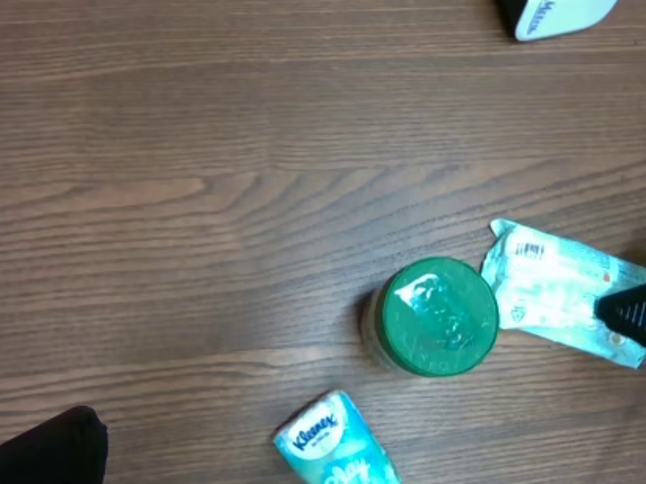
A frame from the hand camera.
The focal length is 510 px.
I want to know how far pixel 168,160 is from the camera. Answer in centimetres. 36.9
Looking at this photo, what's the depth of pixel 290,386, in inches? 13.3
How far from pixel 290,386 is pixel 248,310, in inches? 2.3
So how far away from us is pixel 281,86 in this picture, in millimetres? 386
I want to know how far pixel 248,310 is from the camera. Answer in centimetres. 34.7
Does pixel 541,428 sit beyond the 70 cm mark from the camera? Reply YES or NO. NO
